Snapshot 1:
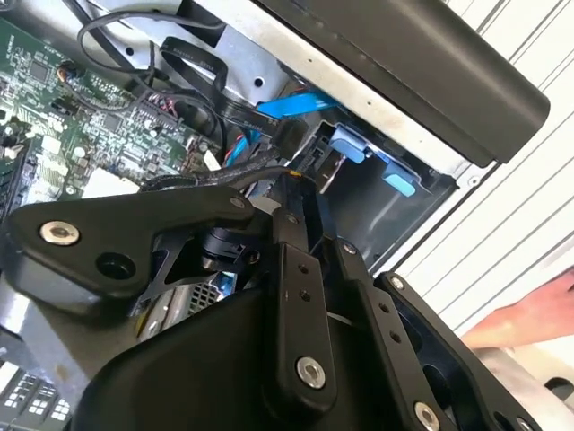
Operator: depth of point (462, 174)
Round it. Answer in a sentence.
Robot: Its depth is about 0.16 metres.
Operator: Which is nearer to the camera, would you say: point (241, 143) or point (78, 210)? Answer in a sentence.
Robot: Point (78, 210) is closer.
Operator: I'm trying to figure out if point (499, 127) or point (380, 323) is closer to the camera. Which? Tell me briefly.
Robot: point (380, 323)
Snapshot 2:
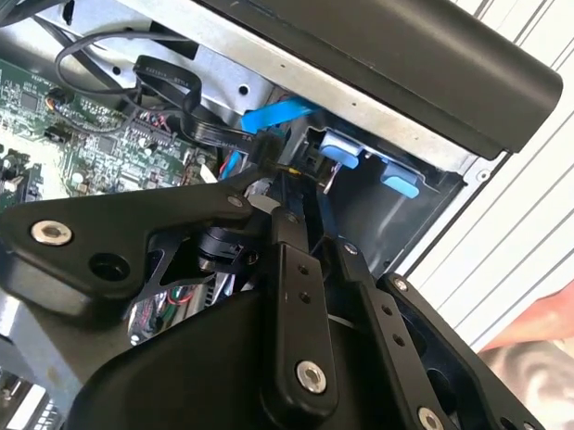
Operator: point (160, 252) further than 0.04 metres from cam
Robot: yes
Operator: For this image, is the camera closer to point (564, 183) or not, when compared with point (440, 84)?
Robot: no
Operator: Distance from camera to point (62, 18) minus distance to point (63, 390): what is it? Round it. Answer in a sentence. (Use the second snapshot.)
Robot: It's 0.11 metres deeper.
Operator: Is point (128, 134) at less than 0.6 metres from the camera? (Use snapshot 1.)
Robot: yes
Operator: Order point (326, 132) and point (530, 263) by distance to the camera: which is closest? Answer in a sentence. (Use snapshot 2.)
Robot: The nearer one is point (326, 132).
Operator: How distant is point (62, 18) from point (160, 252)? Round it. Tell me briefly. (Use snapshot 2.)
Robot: Approximately 0.16 metres.
